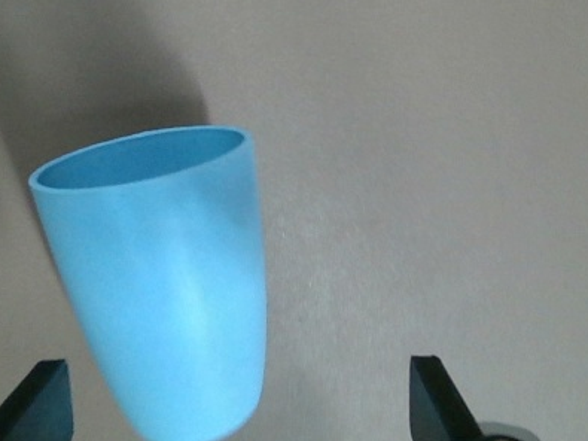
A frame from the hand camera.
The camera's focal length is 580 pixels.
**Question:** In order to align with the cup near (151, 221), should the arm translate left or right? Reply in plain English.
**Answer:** Left.

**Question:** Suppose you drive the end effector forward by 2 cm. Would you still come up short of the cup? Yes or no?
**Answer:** No

